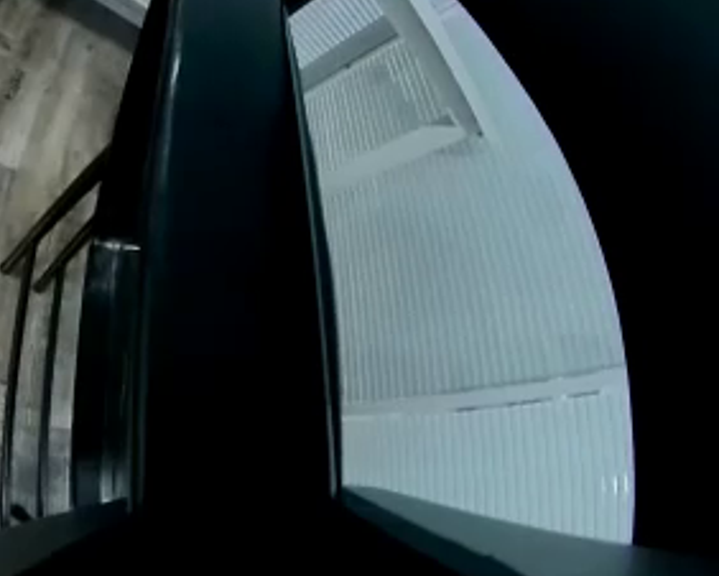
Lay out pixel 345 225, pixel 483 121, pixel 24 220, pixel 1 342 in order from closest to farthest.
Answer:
pixel 1 342 → pixel 24 220 → pixel 483 121 → pixel 345 225

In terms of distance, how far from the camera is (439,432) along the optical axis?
86.2 cm

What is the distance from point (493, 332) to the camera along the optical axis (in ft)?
2.840

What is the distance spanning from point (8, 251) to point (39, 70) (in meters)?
0.491

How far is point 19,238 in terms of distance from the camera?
544mm

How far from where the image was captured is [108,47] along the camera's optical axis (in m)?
0.844

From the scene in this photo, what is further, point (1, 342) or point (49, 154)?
point (49, 154)

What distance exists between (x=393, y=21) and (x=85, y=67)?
0.783 m

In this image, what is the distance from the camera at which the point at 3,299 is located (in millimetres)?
496

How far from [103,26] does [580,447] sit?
5.205 feet

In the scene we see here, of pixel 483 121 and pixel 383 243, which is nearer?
pixel 483 121

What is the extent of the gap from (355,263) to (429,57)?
1.835 feet

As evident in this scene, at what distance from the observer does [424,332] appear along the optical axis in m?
0.940

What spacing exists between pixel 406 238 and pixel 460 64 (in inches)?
17.33

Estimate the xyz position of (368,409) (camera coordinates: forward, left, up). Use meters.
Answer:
(0.958, -0.030, -0.303)

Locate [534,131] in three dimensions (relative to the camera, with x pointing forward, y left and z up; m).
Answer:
(0.924, -0.437, 0.377)

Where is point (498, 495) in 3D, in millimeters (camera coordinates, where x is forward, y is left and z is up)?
(766, -311, -427)

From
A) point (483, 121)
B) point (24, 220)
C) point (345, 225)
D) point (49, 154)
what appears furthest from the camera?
point (345, 225)

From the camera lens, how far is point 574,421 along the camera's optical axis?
0.740 meters

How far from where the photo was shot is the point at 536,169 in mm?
902

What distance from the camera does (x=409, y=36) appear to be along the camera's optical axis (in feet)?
2.095

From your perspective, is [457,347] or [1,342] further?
[457,347]

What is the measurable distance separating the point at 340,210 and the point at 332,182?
0.325 feet
